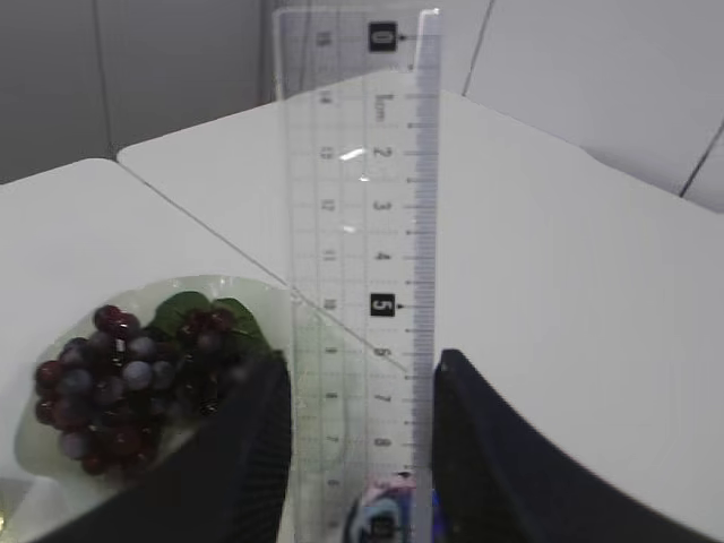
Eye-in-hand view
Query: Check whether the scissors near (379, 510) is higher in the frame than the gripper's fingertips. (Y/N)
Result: N
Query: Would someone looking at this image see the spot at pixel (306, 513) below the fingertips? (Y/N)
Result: Y
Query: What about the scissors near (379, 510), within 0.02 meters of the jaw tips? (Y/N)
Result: N
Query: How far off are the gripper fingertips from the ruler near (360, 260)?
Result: Around 0.026 meters
